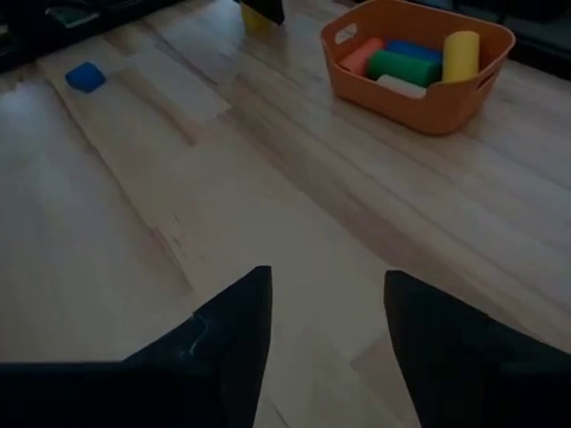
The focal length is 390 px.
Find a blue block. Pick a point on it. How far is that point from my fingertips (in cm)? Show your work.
Where the fingertips would meet: at (334, 283), depth ~ 10.9 cm
Blue block: at (85, 77), depth ~ 45.5 cm
Ahead = object depth - fingertip depth = 45.5 - 10.9 = 34.6 cm
Right of the fingertips ~ -26.2 cm
Down from the fingertips ~ -18.4 cm
Total distance = sqrt(ahead**2 + right**2 + down**2) = sqrt(34.6**2 + (-26.2)**2 + (-18.4)**2) = 47.1 cm
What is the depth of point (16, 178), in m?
0.37
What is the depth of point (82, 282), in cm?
28.2
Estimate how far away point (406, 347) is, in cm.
9.1
